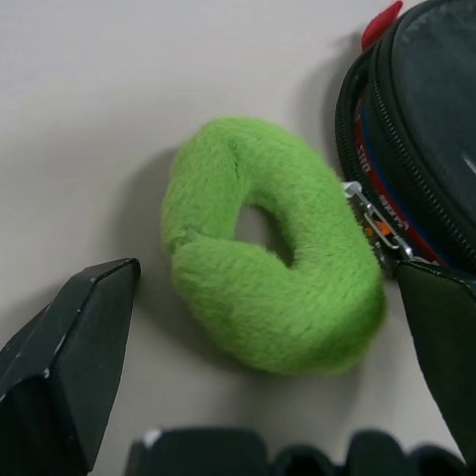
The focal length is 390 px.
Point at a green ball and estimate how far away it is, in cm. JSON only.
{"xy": [270, 258], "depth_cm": 9.3}
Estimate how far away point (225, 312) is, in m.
0.088
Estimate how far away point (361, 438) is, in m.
0.058
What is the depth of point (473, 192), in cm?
11.4
